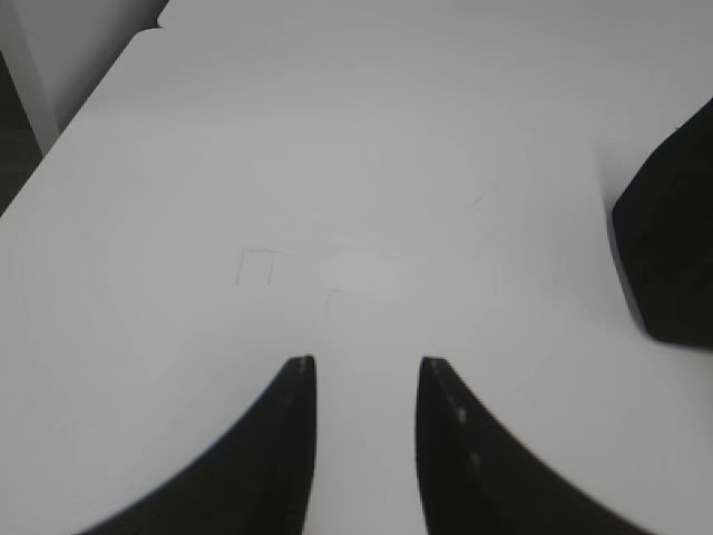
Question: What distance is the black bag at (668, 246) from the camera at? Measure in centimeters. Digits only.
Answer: 32.3

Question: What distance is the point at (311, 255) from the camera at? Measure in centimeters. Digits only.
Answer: 35.7

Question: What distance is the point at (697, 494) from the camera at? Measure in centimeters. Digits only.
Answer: 27.0

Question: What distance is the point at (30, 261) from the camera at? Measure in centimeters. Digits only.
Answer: 33.1

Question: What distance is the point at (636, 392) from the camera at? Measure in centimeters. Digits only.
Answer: 30.9

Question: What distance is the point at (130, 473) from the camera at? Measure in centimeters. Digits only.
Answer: 25.8

